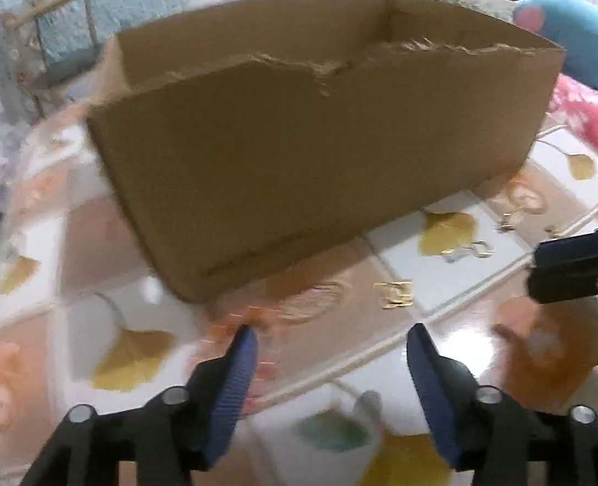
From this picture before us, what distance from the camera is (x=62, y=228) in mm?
217

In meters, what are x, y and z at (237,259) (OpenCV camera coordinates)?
(-0.030, 0.008, 0.160)

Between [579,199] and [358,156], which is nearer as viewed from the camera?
[358,156]

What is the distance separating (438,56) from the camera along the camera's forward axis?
0.123 metres

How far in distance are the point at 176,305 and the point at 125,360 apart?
0.041 meters

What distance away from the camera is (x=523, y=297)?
15.8 cm

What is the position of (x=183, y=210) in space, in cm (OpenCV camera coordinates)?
(-4.5, -1.3, 12.6)

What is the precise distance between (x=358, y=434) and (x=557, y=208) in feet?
0.739

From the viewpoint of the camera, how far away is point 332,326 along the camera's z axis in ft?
0.520

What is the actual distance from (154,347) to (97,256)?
8.7 cm

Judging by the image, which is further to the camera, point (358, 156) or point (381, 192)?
point (381, 192)

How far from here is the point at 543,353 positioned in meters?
0.134

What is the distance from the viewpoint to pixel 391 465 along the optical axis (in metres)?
0.112

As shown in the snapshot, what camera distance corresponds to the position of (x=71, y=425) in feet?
0.201

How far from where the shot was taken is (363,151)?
14.7 cm

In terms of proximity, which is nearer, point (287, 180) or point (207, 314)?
point (287, 180)

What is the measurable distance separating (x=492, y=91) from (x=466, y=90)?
0.028 m
